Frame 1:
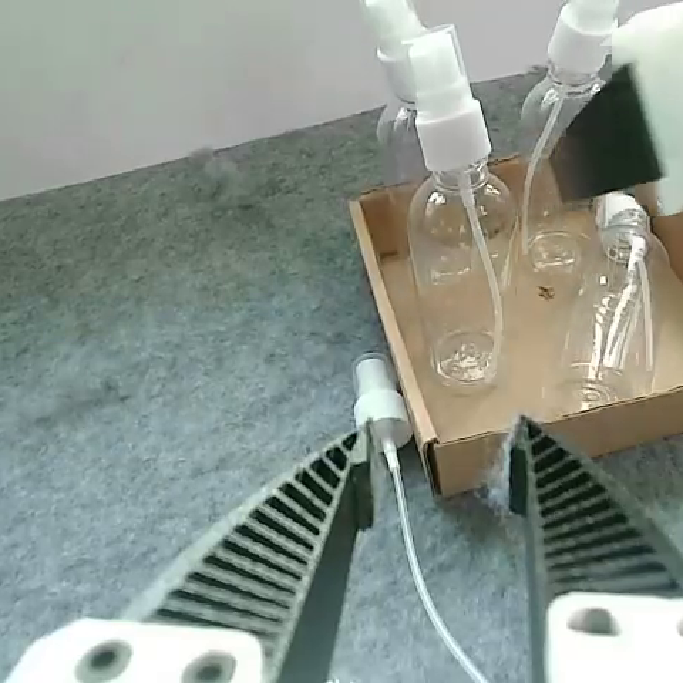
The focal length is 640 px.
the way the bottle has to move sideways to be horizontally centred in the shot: left.
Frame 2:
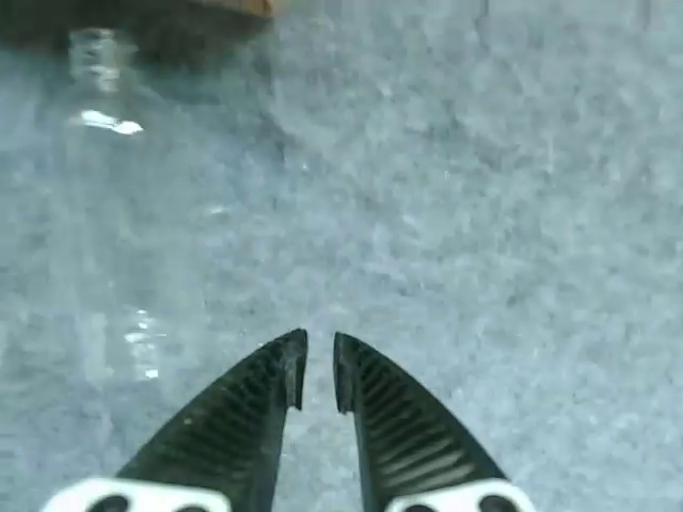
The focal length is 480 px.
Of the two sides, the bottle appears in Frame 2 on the left.
